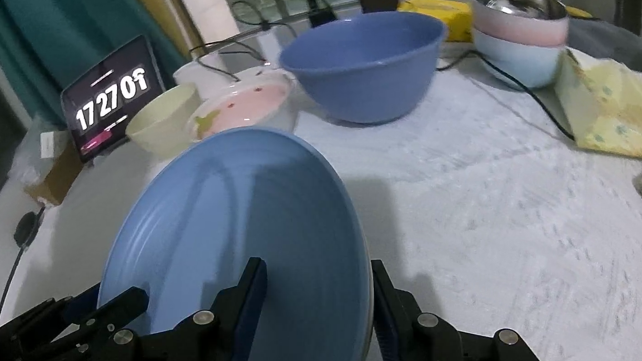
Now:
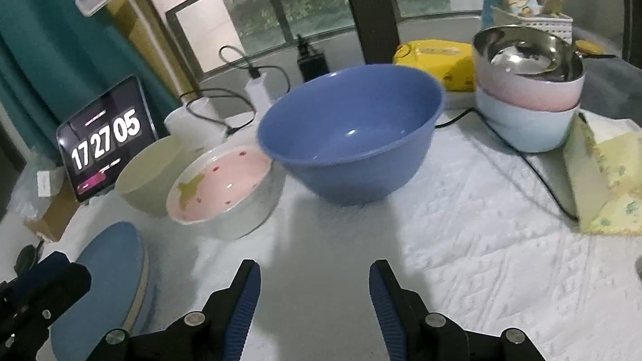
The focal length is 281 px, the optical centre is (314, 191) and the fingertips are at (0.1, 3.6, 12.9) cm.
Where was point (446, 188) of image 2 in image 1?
[451, 112]
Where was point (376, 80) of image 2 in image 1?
[382, 22]
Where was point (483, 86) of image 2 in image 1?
[479, 28]
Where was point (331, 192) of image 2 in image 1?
[347, 108]
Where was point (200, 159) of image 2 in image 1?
[215, 96]
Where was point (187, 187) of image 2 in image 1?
[203, 121]
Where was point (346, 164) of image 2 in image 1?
[360, 72]
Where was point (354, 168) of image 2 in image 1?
[367, 80]
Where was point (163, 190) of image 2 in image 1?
[177, 128]
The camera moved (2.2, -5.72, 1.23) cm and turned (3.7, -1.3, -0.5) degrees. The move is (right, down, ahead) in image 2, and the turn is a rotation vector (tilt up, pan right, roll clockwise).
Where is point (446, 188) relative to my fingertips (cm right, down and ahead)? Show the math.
Same point in image 1: (451, 112)
Lens distortion: too large to triangulate
Estimated depth: about 23.5 cm
Right of the camera: about 11.9 cm
Down from the camera: about -0.3 cm
Offset = (right, down, depth) - fingertips = (11.9, -0.3, 23.5) - (0.1, 3.6, 12.9) = (11.8, -3.9, 10.6) cm
Between the fingers? no
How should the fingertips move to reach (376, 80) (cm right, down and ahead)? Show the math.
Same point in image 1: (382, 22)
Lens distortion: too large to triangulate
Estimated depth: about 27.1 cm
Right of the camera: about 6.4 cm
Down from the camera: about -11.6 cm
Offset = (right, down, depth) - fingertips = (6.4, -11.6, 27.1) - (0.1, 3.6, 12.9) = (6.3, -15.2, 14.2) cm
Between the fingers? no
